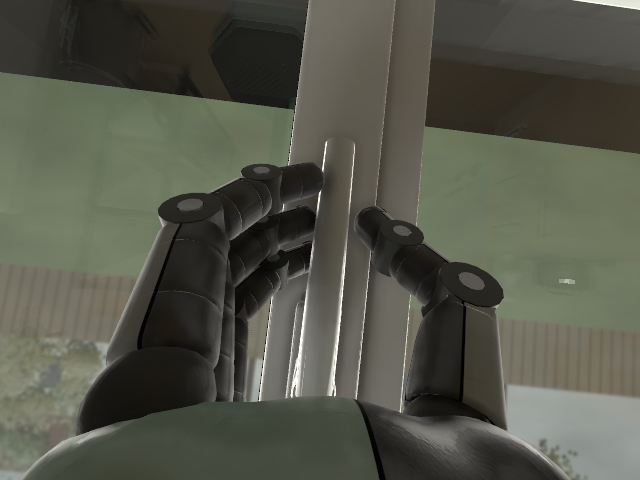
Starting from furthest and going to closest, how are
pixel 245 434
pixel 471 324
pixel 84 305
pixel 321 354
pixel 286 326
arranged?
pixel 84 305 > pixel 286 326 > pixel 321 354 > pixel 471 324 > pixel 245 434

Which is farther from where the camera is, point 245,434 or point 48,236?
point 48,236

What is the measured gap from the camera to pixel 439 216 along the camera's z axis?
1.912m

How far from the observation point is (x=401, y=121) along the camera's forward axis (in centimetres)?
19.7

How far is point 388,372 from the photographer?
183 millimetres

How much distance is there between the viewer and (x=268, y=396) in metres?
0.157

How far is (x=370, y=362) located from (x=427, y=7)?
281 millimetres

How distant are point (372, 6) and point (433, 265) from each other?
19.2 centimetres

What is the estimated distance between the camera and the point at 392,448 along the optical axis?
1.21 inches

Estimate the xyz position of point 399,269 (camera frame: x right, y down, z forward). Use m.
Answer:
(0.033, 0.012, 0.104)

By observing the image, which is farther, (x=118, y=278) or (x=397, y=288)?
(x=118, y=278)

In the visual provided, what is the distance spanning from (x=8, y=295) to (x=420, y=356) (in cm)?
279.7

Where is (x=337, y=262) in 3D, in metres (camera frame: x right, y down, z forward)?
(0.008, 0.010, 0.114)

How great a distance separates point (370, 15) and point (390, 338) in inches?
9.02

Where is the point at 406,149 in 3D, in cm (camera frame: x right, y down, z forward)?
(6.7, -7.0, 19.6)

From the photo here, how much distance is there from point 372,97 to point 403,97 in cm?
4.2

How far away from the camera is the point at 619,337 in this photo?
6.202 ft

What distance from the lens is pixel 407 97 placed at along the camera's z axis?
19.9cm

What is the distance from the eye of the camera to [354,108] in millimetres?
172

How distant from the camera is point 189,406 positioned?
36 millimetres

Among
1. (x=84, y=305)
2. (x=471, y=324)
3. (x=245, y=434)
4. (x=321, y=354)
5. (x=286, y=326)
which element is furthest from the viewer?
(x=84, y=305)

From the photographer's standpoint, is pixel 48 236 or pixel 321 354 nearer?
pixel 321 354

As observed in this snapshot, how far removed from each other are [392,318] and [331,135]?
0.447 feet
